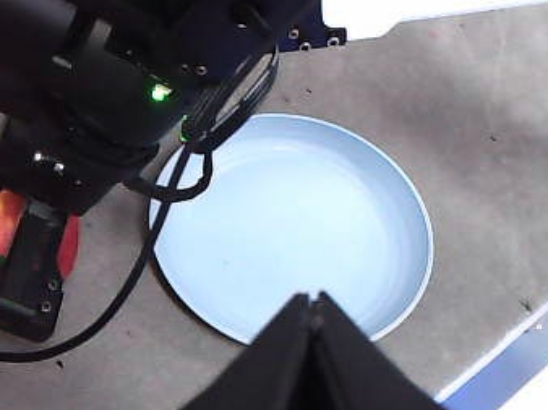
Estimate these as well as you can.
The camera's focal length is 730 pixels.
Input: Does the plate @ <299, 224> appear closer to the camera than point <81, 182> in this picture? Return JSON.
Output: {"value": false}
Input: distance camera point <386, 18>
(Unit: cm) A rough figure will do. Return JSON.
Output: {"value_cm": 30}
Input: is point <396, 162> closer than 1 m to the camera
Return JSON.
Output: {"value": true}
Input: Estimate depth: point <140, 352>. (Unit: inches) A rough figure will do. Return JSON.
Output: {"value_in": 18}
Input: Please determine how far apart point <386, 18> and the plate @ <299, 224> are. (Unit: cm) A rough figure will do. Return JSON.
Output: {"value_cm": 24}
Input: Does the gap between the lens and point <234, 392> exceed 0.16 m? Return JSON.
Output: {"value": false}
